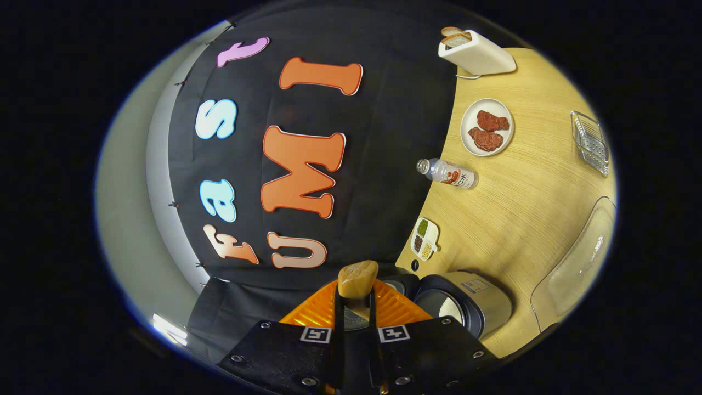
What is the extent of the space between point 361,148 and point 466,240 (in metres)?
0.476

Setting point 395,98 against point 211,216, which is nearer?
point 395,98

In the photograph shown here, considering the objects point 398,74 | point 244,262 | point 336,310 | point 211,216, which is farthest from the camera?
point 244,262

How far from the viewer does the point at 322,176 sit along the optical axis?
610 mm

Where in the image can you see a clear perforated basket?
[592, 143]

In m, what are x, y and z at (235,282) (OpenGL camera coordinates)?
(-0.773, -0.609, -0.834)

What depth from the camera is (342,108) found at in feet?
1.680

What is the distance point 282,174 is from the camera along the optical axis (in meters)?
0.593

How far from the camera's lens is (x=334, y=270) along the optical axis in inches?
33.67

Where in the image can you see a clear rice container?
[576, 263]

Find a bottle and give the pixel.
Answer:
(446, 173)

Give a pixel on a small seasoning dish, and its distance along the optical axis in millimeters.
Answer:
[424,238], 622 millimeters

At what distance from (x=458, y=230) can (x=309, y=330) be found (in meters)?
0.531

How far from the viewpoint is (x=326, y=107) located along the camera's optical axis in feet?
1.658

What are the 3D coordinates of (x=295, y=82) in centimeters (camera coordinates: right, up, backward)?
(-19.6, 45.7, -44.6)

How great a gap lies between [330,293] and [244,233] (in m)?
0.777

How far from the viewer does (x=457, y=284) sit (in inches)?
9.94

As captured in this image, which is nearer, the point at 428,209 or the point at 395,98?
the point at 395,98

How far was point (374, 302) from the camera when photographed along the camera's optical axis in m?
0.096

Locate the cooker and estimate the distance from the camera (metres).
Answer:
(465, 301), 0.202 metres

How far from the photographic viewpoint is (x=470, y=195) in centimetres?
43.0

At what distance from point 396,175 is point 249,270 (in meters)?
0.964
